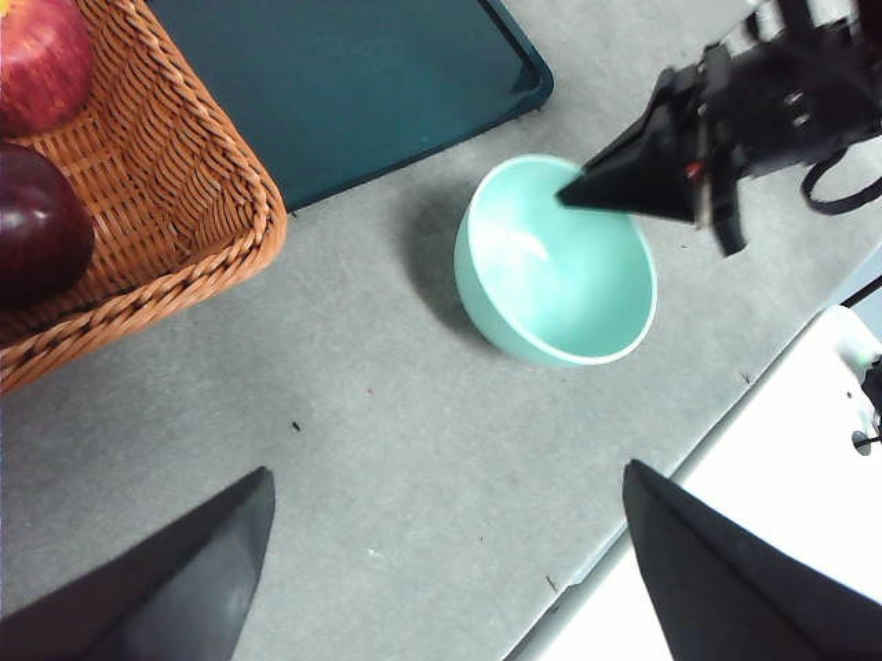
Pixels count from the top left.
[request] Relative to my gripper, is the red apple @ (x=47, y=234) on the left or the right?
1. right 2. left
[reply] 2
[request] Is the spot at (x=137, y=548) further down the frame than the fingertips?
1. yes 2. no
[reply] 1
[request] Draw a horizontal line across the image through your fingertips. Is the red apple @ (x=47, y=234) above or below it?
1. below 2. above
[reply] 2
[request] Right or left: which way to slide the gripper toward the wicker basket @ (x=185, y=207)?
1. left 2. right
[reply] 1
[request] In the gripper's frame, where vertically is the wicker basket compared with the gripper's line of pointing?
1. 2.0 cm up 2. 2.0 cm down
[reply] 1
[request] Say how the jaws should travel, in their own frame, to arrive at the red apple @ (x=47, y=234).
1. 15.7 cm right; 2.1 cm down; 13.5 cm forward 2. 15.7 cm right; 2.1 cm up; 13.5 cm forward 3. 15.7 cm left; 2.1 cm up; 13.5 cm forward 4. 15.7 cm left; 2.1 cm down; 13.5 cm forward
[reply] 3
